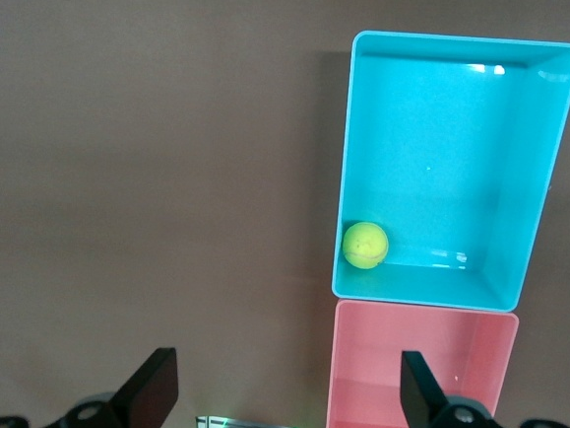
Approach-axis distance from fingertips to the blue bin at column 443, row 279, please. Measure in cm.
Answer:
38.3 cm
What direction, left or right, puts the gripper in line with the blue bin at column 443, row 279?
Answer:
right
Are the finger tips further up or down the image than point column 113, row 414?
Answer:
up
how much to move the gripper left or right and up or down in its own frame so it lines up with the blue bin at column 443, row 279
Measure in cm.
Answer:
right 19.8 cm and down 7.1 cm
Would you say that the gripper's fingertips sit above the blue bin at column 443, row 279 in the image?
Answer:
no
